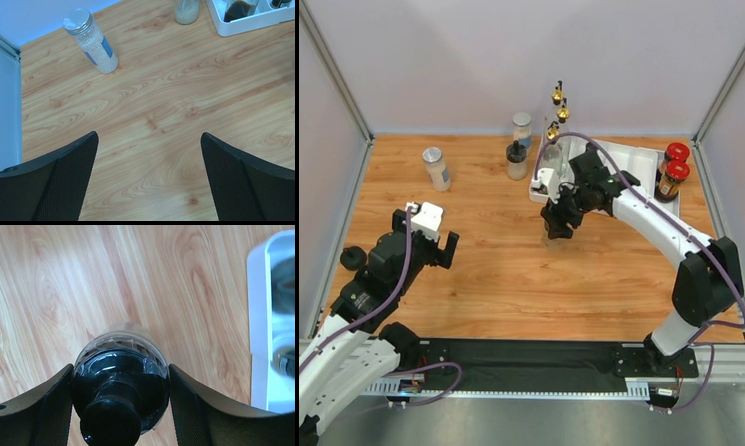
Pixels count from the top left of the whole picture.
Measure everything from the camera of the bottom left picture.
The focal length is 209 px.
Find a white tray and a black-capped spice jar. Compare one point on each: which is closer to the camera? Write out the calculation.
White tray: pixel (258, 321), depth ≈ 24.3 cm
Black-capped spice jar: pixel (116, 372), depth ≈ 11.0 cm
Compare the depths: 11.0 < 24.3
Closer to the camera: black-capped spice jar
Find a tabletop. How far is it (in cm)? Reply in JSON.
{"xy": [36, 295], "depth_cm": 28.1}
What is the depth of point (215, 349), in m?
0.28
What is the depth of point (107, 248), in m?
0.27
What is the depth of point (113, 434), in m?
0.09
